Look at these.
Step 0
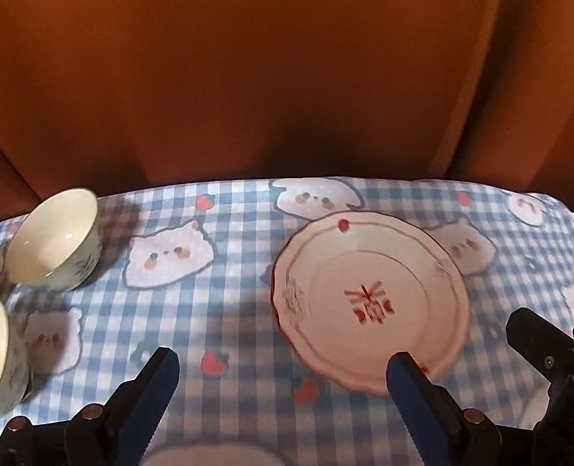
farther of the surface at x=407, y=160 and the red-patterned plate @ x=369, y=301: The surface at x=407, y=160.
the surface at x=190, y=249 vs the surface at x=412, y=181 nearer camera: The surface at x=190, y=249.
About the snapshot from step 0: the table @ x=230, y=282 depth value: 27.3 cm.
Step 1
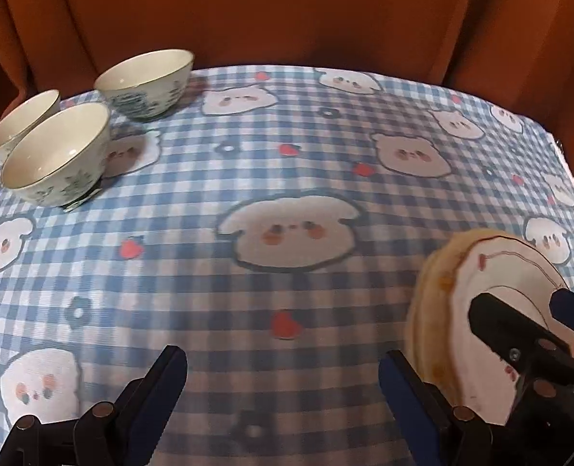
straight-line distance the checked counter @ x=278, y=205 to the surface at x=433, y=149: 22.7 cm.
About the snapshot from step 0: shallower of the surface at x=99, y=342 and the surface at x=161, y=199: The surface at x=99, y=342.
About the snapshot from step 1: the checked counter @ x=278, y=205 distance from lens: 25.9 cm.
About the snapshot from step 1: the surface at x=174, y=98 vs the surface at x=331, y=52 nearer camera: The surface at x=174, y=98.
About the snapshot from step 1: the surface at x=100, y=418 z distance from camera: 5.9 cm.
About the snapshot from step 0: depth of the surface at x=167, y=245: 30.1 cm.
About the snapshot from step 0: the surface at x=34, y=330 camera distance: 22.4 cm.
